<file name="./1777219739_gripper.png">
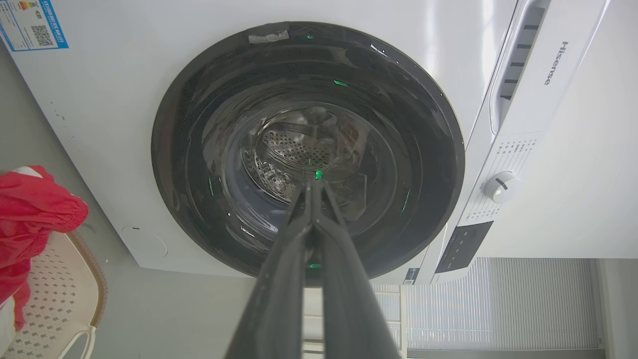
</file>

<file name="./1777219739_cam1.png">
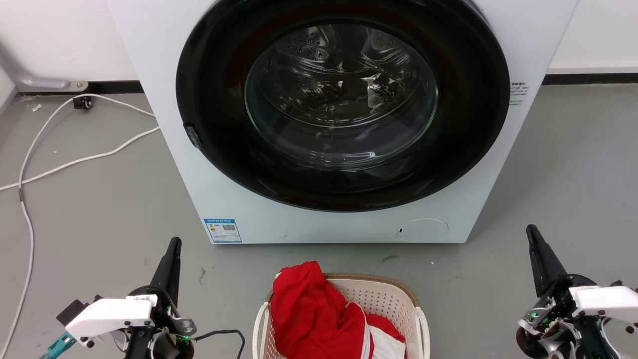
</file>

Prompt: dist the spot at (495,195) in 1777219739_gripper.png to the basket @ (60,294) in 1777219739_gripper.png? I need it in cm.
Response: Roughly 77.0 cm in a straight line.

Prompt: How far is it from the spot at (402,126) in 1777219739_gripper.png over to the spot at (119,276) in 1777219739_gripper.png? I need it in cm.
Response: The distance is about 72.1 cm.

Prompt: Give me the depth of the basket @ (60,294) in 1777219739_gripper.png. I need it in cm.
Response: The depth is 37.1 cm.

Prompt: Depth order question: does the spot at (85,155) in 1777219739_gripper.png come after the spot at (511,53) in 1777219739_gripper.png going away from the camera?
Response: Yes.

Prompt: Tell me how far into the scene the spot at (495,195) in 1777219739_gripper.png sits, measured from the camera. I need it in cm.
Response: I'd say 44.9 cm.

